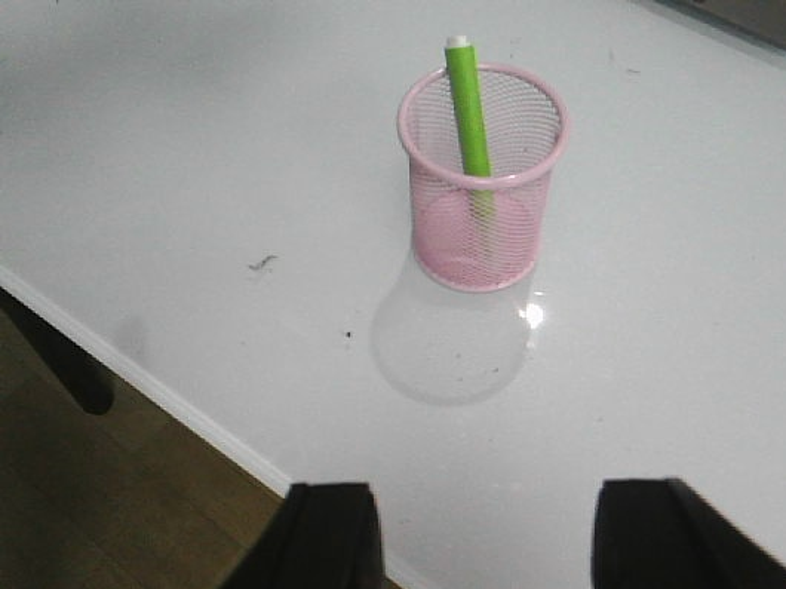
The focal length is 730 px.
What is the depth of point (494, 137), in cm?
43.2
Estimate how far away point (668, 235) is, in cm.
47.3
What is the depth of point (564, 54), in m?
0.56
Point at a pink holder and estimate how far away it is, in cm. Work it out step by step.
Pixel: (476, 226)
Endpoints: (412, 186), (550, 170)
Size in the image = √((550 − 412)² + (186 − 170)²) = 139 px
Real size ≈ 7.3 cm
Depth = focal length × real size ÷ size in the image = 730 × 7.3 ÷ 139 = 38.3 cm
